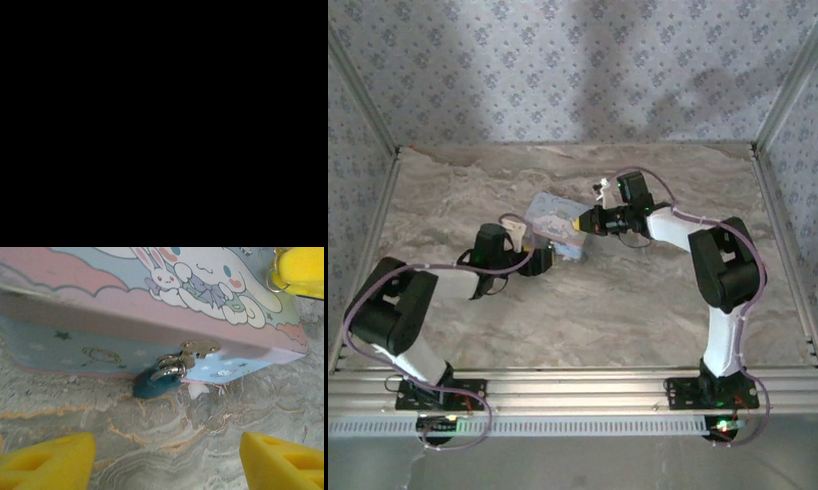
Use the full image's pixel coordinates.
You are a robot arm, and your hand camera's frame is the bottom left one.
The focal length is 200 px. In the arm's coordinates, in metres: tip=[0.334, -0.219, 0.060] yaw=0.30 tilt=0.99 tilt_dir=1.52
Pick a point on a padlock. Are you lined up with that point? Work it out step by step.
Padlock: pixel (154, 386)
Where the gripper would land, going straight down: (135, 449)
Gap right in the image ≈ 0.000 m
Gap up in the image ≈ 0.035 m
Image right, in the arm's axes = (cos(yaw), sin(yaw)) = (cos(0.30), sin(0.30)) = (0.955, 0.296)
Image up, in the arm's axes = (-sin(yaw), cos(yaw)) = (-0.296, 0.955)
Move = gap right * image right + gap up * image up = 0.000 * (0.955, 0.296) + 0.035 * (-0.296, 0.955) = (-0.010, 0.033) m
Goal = tip + move = (0.334, -0.219) + (-0.010, 0.033) = (0.324, -0.186) m
Distance to move = sqrt((-0.010)^2 + 0.033^2) = 0.034 m
Lined up (within 0.02 m)? 0.034 >= 0.02, so no
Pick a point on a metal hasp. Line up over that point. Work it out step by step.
Metal hasp: pixel (200, 346)
Where the gripper would land, going straight down: (135, 449)
Gap right in the image ≈ 0.006 m
Gap up in the image ≈ 0.042 m
Image right, in the arm's axes = (cos(yaw), sin(yaw)) = (cos(0.30), sin(0.30)) = (0.955, 0.296)
Image up, in the arm's axes = (-sin(yaw), cos(yaw)) = (-0.296, 0.955)
Move = gap right * image right + gap up * image up = 0.006 * (0.955, 0.296) + 0.042 * (-0.296, 0.955) = (-0.007, 0.042) m
Goal = tip + move = (0.334, -0.219) + (-0.007, 0.042) = (0.327, -0.177) m
Distance to move = sqrt((-0.007)^2 + 0.042^2) = 0.043 m
Lined up to begin with (within 0.02 m)? 0.043 >= 0.02, so no
